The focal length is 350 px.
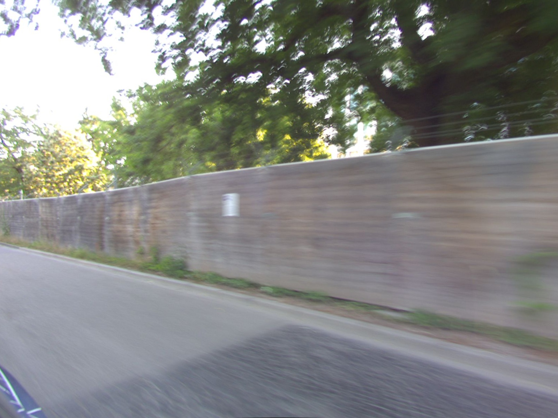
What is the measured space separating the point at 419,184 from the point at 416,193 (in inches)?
4.8

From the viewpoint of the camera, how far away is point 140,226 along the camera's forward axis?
9402 millimetres

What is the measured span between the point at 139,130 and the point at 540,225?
868cm

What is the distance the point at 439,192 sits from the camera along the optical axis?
4.23m

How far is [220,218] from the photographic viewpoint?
6.89m

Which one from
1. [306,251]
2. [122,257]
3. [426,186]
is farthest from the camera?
[122,257]

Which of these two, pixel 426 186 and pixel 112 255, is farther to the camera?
pixel 112 255

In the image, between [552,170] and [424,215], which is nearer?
[552,170]

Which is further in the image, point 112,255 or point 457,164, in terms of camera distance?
point 112,255

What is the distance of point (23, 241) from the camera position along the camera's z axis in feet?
54.9

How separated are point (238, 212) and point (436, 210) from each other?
3.54m

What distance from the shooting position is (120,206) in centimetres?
1014

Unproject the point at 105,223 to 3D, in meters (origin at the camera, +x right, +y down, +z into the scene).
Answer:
(-5.46, 0.45, 11.00)

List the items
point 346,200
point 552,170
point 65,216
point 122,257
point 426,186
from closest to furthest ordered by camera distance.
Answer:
point 552,170 < point 426,186 < point 346,200 < point 122,257 < point 65,216

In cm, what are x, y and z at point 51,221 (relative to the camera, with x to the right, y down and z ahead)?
(-955, 50, 1469)

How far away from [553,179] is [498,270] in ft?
3.52

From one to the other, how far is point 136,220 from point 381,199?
23.5ft

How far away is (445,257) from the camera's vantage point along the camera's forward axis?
4.15m

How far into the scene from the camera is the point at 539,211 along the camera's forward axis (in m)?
3.59

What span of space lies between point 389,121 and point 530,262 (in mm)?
2182

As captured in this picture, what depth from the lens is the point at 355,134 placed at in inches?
576

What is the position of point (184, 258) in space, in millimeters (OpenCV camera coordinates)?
(-2118, 1068, 7798)

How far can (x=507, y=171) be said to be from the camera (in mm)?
3749
